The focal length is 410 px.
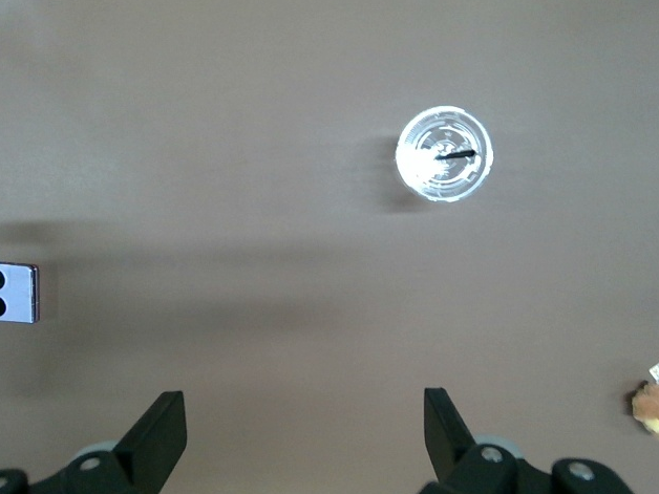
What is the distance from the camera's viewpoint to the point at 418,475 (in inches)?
23.70

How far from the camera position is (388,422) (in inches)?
23.42

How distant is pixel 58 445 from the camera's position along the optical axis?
2.041 feet

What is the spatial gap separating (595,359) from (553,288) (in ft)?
0.399

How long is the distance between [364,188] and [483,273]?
0.669ft

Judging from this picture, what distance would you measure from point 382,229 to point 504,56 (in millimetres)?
279

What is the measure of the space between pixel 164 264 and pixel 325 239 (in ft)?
0.773

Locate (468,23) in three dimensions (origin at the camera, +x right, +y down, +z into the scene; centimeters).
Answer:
(18.3, -29.5, 53.1)

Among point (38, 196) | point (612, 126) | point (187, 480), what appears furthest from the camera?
point (187, 480)

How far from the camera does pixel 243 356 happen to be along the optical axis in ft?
1.946

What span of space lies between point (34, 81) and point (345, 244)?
1.610 ft

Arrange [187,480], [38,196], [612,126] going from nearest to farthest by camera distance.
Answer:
[612,126], [38,196], [187,480]

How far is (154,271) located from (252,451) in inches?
12.08

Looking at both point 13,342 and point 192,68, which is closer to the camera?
point 192,68

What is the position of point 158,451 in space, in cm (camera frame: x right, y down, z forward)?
(-5.3, 6.4, 12.6)

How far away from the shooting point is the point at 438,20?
0.532 meters

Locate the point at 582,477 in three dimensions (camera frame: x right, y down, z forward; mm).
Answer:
(58, 53, 92)

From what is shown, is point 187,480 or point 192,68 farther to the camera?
point 187,480

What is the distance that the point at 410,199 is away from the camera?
1.833 feet

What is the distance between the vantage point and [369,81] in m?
0.544

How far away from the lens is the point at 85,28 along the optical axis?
55.4 cm

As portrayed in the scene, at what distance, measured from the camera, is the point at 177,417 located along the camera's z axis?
0.143 m
